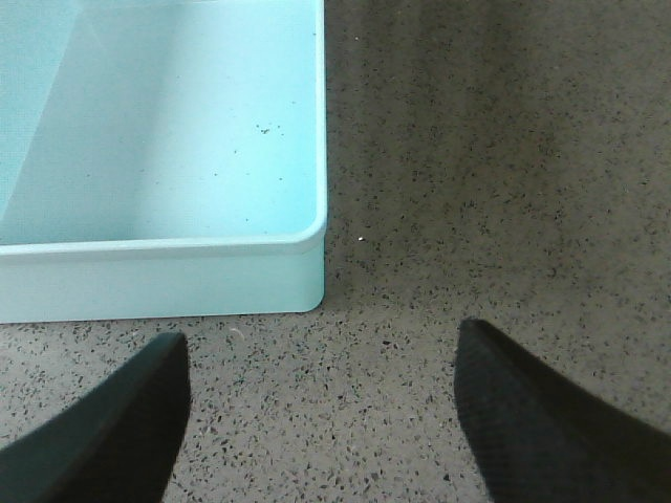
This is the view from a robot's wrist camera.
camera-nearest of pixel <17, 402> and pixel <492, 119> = Pixel <17, 402>.
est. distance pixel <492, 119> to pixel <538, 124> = 3.2 cm.
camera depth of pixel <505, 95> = 38.2 cm.
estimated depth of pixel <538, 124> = 36.7 cm.
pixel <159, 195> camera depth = 35.6 cm.
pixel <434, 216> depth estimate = 33.4 cm.
